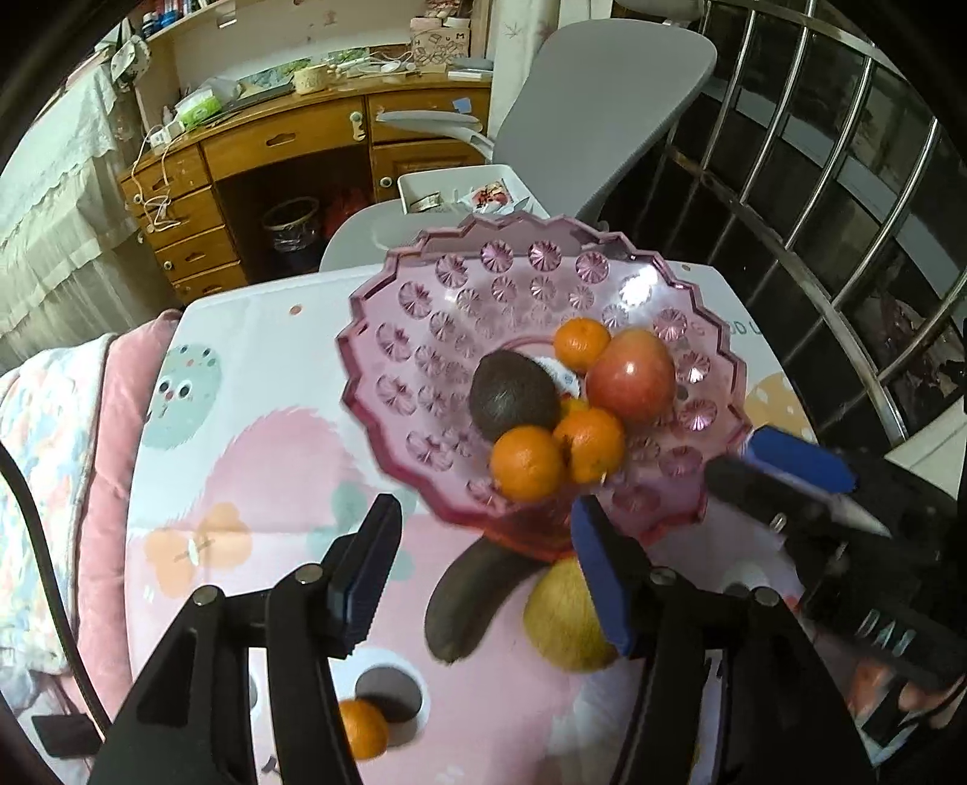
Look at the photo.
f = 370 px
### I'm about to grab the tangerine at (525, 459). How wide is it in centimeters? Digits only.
4

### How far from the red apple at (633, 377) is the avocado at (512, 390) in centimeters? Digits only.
7

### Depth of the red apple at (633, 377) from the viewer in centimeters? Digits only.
21

